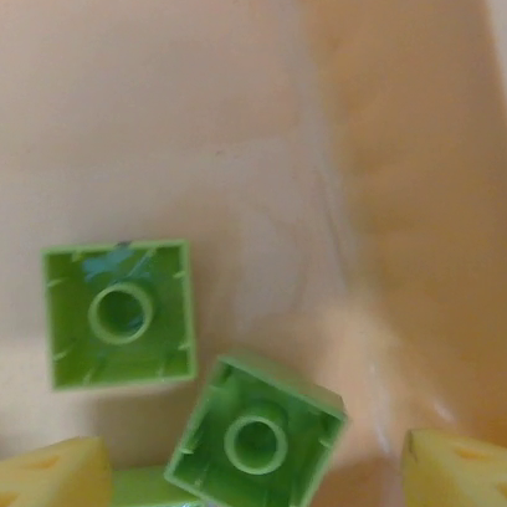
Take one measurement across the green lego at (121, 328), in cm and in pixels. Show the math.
Actual size ≈ 3.2 cm
Opposite edges: (115, 244), (125, 383)
Size in pixels = √((125 - 115)² + (383 - 244)²) = 139 px
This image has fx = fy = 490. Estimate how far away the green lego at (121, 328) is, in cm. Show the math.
Depth = focal length × actual size / size in pixels = 490 × 3.2 / 139 = 11.3 cm
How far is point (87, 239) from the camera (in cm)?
12.6
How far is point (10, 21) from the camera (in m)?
0.120
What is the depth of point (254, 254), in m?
0.129
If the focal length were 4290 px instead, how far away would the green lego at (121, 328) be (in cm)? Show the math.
Depth = focal length × actual size / size in pixels = 4290 × 3.2 / 139 = 98.8 cm
